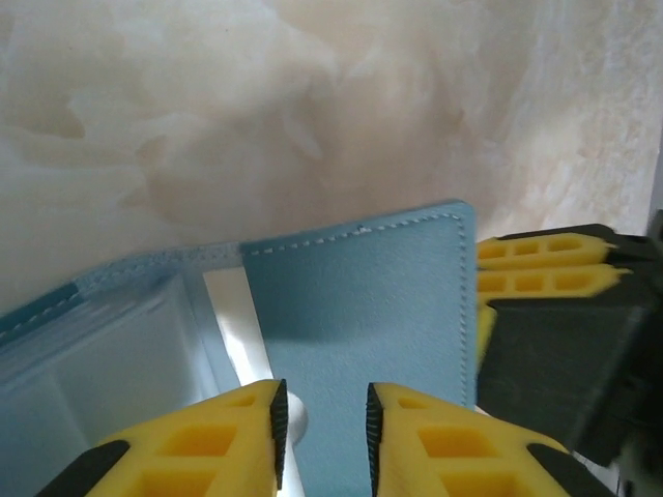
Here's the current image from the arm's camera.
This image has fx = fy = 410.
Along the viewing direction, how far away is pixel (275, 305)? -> approx. 0.118 m
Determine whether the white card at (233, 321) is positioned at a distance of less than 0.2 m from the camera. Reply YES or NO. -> YES
